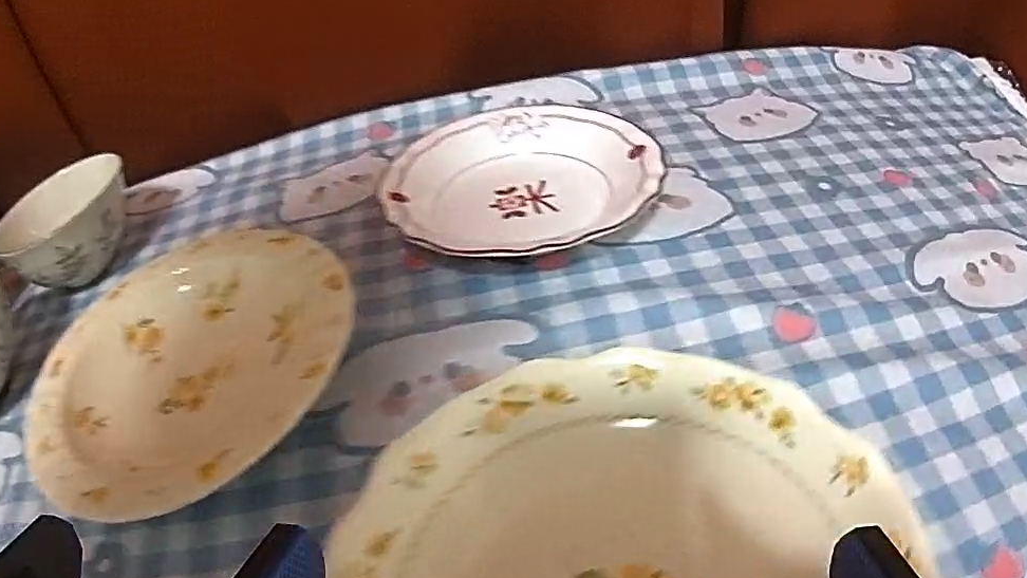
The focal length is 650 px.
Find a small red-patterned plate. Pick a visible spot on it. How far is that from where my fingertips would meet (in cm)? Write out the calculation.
Where the fingertips would meet: at (581, 531), depth ≈ 12.9 cm
Small red-patterned plate: at (547, 178), depth ≈ 42.8 cm
Ahead = object depth - fingertip depth = 42.8 - 12.9 = 29.9 cm
Right of the fingertips ≈ -2.0 cm
Down from the fingertips ≈ -15.4 cm
Straight-line distance = sqrt(ahead^2 + right^2 + down^2) = sqrt(29.9^2 + (-2.0)^2 + (-15.4)^2) = 33.7 cm
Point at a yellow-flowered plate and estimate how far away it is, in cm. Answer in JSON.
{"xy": [195, 364], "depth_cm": 32.6}
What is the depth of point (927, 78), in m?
0.55
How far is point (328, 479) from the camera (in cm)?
27.8
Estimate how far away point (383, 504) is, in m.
0.23
